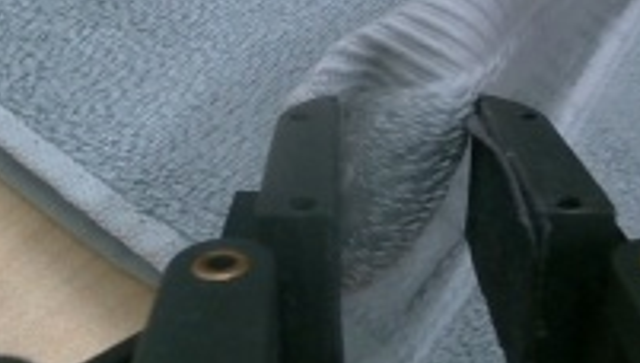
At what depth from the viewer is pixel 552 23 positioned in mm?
212

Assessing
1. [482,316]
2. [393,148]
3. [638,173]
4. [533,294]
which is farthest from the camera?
[638,173]

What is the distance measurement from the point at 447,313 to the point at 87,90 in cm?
9.9

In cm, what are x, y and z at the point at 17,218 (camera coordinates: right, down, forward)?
(-6.3, 0.7, 14.9)

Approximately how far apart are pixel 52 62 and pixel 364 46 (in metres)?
0.08

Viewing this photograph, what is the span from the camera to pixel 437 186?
0.13 meters

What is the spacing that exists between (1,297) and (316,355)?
87mm

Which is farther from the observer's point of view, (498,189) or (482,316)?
(482,316)

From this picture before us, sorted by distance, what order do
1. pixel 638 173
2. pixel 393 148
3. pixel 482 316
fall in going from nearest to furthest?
pixel 393 148 → pixel 482 316 → pixel 638 173

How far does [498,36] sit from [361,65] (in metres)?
0.05

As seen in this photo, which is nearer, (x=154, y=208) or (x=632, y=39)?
(x=154, y=208)

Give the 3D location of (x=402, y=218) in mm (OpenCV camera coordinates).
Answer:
(16, 7, 129)

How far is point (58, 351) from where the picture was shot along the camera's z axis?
0.14 m

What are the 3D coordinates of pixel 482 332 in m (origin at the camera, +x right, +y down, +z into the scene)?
(0.037, 0.034, 0.158)

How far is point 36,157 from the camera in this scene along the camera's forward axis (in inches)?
5.93

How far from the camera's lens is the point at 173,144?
16.6cm

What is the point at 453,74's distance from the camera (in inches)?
5.58

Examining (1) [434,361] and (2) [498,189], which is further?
(1) [434,361]

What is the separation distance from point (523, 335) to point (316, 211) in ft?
0.09

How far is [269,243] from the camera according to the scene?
7.8cm

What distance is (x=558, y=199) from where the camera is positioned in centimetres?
7.8

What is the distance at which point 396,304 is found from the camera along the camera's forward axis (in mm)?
147

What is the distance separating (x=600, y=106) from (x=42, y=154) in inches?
6.42
